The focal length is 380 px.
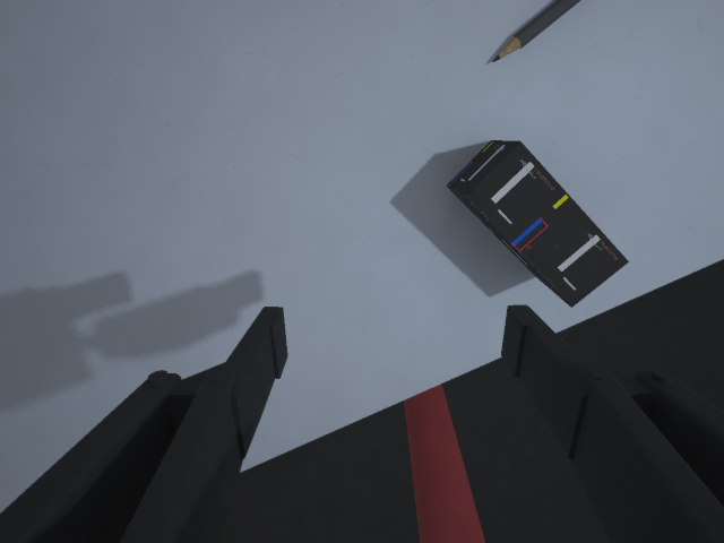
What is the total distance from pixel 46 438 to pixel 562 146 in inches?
21.63

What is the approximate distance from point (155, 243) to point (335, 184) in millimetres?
159

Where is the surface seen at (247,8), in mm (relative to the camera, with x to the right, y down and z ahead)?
(-78, -179, 260)

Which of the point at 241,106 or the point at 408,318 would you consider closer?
the point at 241,106

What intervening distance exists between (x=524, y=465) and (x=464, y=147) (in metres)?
1.68

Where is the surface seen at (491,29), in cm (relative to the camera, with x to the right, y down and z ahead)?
(8.8, -16.4, 26.0)

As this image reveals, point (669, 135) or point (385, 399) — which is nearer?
point (669, 135)

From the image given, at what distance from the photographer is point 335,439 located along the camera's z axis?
156.0cm

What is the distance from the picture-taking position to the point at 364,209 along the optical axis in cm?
30.3

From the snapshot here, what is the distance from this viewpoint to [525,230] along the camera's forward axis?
243 mm

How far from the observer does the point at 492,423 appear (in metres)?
1.51

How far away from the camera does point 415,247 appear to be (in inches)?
12.28

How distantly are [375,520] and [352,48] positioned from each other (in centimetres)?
192.0

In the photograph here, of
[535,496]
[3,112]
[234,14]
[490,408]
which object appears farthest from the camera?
[535,496]

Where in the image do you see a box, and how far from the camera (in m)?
[536,220], 0.240 m

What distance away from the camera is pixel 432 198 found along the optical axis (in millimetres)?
299

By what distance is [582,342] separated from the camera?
1381mm

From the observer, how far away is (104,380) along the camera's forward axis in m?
0.36
